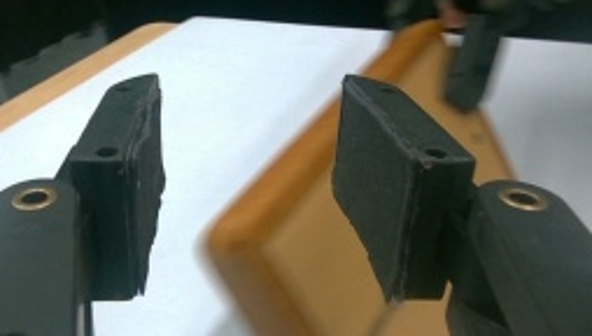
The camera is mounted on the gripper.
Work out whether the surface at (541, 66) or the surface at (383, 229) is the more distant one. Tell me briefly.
Probably the surface at (541, 66).

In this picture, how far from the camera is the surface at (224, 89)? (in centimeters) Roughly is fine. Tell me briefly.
Depth: 46 cm.

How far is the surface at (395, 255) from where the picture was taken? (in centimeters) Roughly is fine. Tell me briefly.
9 cm from the camera.

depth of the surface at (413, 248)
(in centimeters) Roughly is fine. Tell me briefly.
Around 9 cm.

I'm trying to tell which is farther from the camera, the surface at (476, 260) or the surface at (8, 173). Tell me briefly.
The surface at (8, 173), I'd say.

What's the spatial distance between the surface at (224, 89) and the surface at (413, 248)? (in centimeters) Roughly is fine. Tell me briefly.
Around 39 cm.

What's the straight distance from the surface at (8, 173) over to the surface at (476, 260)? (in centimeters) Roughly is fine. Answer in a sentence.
The distance is about 38 cm.

